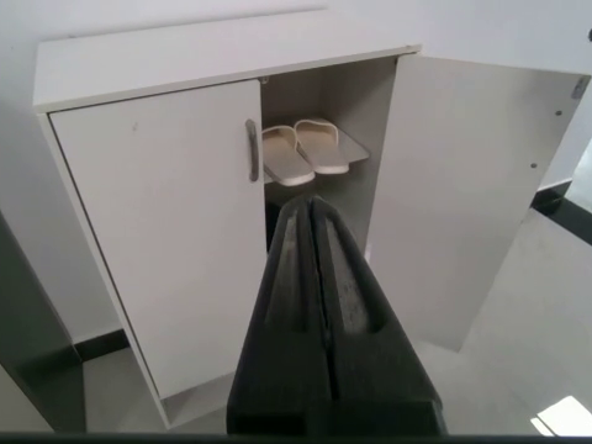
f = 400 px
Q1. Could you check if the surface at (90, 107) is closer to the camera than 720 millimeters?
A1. yes

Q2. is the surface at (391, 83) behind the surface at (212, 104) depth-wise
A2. yes

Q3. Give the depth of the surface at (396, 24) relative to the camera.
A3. 851 millimeters from the camera.

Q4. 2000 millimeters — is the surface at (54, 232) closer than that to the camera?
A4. yes

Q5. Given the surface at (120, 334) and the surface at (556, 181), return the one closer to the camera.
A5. The surface at (120, 334) is nearer.

